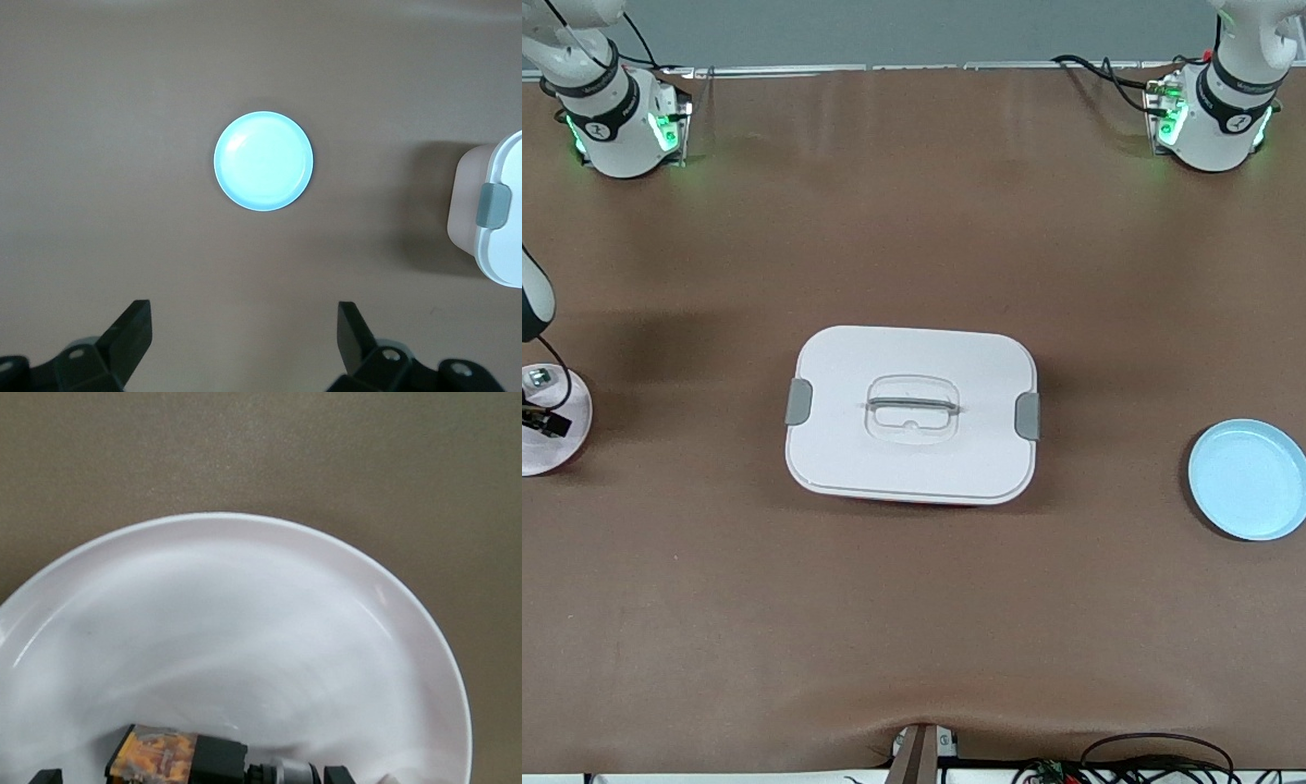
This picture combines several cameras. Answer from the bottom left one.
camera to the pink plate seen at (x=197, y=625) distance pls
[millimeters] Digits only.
153
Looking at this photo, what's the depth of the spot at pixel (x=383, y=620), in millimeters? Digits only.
163
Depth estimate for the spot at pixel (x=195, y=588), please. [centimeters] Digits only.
15.0
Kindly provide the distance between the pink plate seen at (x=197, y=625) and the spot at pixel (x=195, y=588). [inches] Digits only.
0.5
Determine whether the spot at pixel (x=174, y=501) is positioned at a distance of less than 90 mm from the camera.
No.
